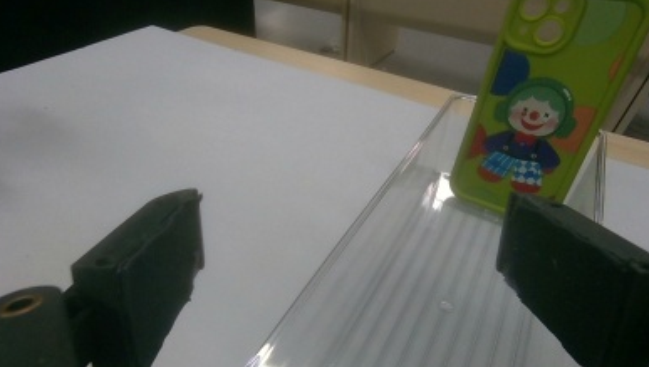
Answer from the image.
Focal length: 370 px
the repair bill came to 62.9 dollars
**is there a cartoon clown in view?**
yes, there is

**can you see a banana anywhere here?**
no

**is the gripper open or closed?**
open

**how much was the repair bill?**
the repair bill was 62.9 dollars.

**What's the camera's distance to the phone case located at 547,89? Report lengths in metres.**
About 0.236 meters

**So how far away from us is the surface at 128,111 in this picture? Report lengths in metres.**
About 0.394 meters

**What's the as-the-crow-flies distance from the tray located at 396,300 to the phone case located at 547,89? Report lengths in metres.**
About 0.166 meters

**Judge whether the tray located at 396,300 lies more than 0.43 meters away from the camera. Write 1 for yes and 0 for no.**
0

